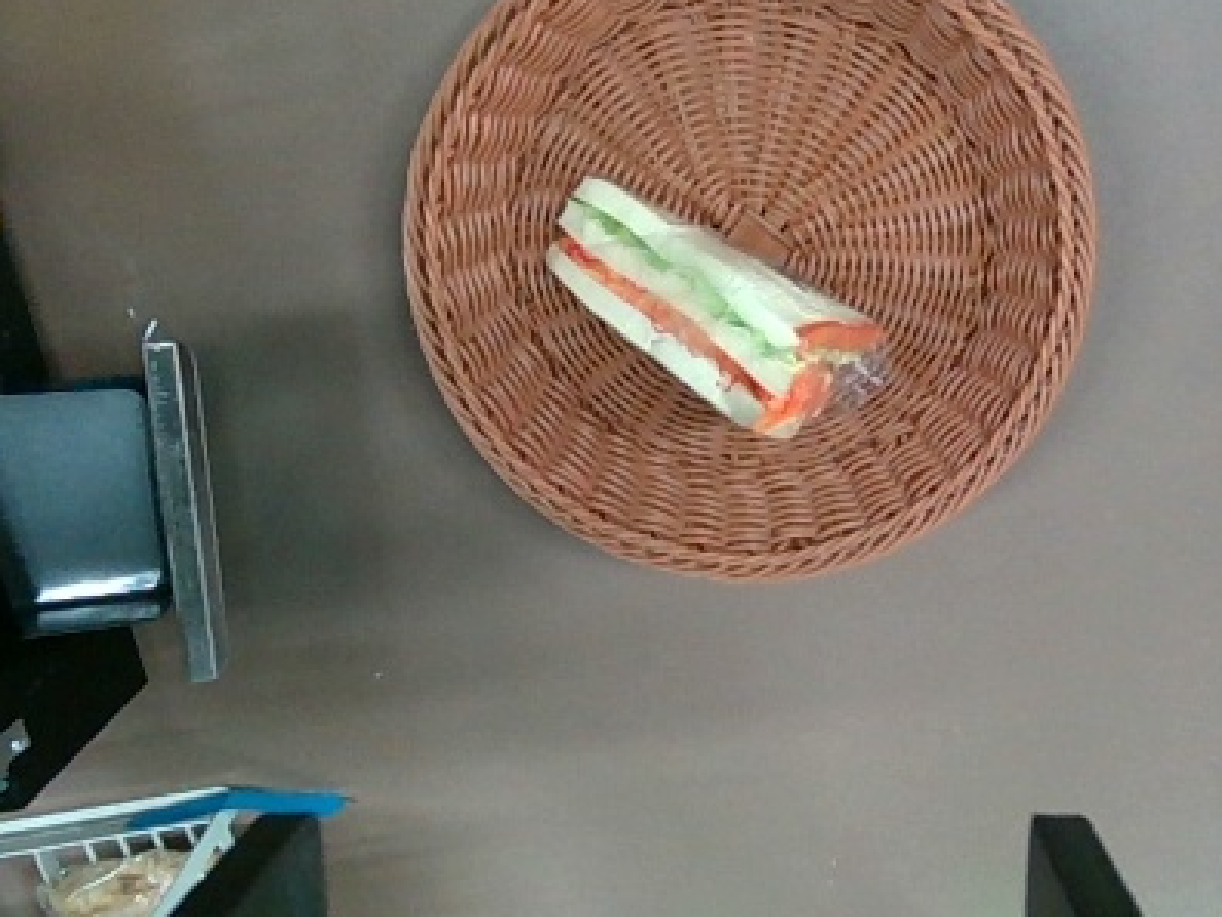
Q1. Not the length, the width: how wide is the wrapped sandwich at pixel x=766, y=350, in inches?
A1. 2.2

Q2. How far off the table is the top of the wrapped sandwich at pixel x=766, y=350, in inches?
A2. 5.2

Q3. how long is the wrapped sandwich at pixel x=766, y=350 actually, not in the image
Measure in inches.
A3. 6.3

